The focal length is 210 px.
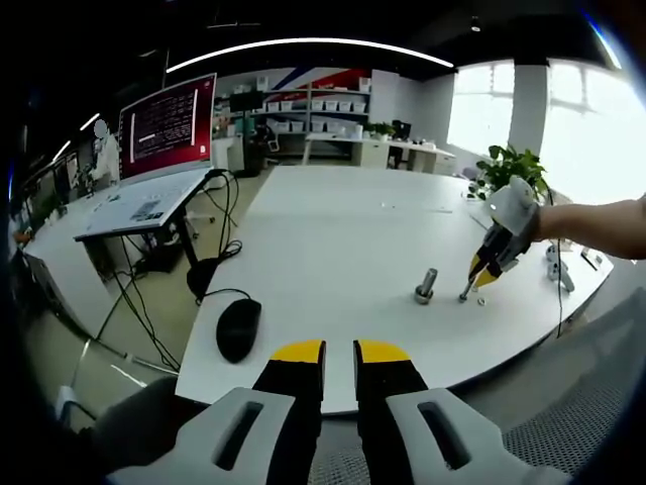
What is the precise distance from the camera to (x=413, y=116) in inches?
195.12

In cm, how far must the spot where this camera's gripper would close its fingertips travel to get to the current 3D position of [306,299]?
24.7

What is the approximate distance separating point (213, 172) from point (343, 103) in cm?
566.9

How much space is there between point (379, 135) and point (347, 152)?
1.89 metres

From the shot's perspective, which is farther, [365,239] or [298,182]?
[298,182]

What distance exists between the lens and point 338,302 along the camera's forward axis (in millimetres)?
361

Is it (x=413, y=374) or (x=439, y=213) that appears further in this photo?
(x=439, y=213)

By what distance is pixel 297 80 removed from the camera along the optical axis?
4.52 metres

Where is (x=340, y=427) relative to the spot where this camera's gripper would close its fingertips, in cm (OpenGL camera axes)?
(0.9, -17.0, -6.5)

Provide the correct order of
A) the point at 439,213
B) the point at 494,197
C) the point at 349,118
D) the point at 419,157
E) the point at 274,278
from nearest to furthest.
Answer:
the point at 494,197, the point at 274,278, the point at 439,213, the point at 419,157, the point at 349,118

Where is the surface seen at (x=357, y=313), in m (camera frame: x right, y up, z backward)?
(0.038, -0.112, -0.342)

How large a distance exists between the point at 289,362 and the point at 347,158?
5.59 metres

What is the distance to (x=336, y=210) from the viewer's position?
67.2 cm

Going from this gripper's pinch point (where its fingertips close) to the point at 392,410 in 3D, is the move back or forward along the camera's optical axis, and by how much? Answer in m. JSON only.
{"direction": "back", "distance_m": 0.073}

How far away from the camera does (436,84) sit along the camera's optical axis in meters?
3.87

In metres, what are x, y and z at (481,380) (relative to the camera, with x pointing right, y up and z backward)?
(0.232, -0.211, -0.226)

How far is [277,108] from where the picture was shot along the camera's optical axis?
15.792 ft

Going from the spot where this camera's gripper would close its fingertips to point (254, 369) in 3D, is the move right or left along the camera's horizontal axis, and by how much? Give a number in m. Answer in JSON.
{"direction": "left", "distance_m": 0.108}

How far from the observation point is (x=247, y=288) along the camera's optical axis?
1.222 ft

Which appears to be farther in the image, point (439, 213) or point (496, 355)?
point (439, 213)

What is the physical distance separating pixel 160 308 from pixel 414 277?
181.2 cm

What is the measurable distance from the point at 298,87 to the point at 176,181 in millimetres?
6014

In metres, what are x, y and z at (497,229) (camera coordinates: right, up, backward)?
(0.280, 0.028, -0.291)

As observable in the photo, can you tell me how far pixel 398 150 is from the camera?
4.09 meters

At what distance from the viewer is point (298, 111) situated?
485.2cm

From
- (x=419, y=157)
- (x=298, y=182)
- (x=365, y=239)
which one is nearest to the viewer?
(x=365, y=239)

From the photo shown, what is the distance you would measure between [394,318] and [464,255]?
12.45 inches
